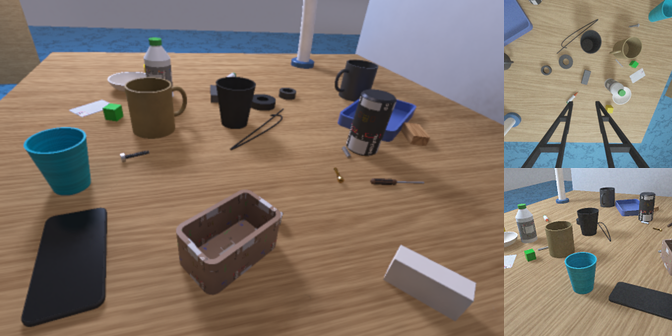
### How far is the marker at pixel (572, 97) from where the picture was taken in centimeters? Just the number.
50.2

### please estimate depth for the cup at pixel (590, 41)
Report lengths in centimeters. Just the number.
44.2

### Distance from camera to the bottle at pixel (615, 87): does it exceed 67 cm? Write 1 for yes and 0 for no.
0

### Report the point-to-point distance between the mug at pixel (629, 48) and the bottle at pixel (615, 87). Report lengths in centimeters. Just the number.
23.1

### whats closer to the camera the block at pixel (586, 77) or the point at (656, 90)
block at pixel (586, 77)

### camera to the point at (505, 24) distance pls
Report lengths in centimeters. Just the number.
36.2

